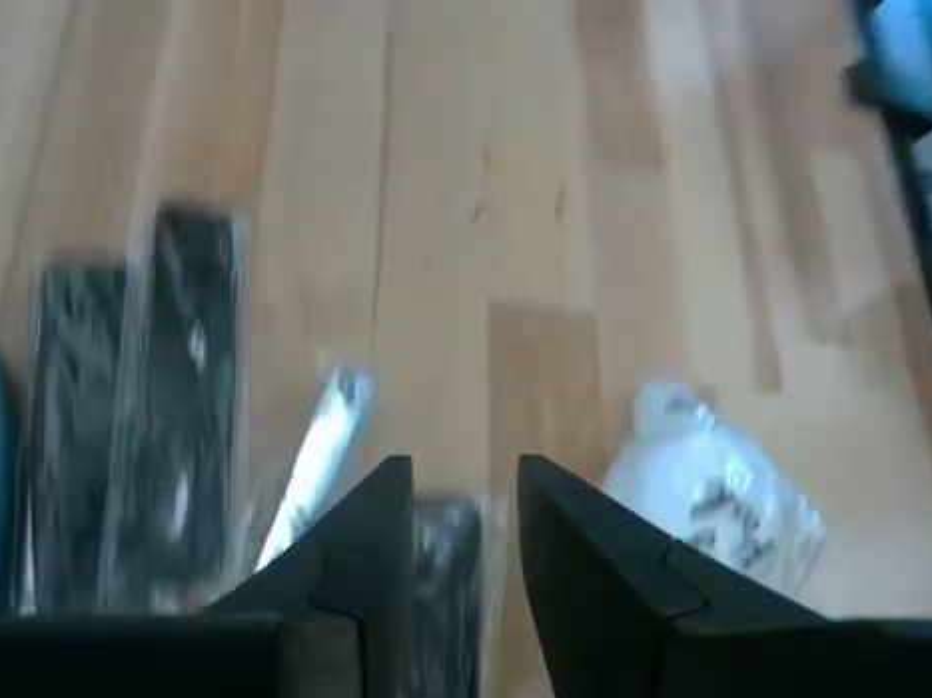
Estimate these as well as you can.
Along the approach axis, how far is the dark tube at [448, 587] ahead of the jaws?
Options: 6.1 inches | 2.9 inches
2.9 inches

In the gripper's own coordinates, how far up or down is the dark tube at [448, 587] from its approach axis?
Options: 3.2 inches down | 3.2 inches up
3.2 inches down

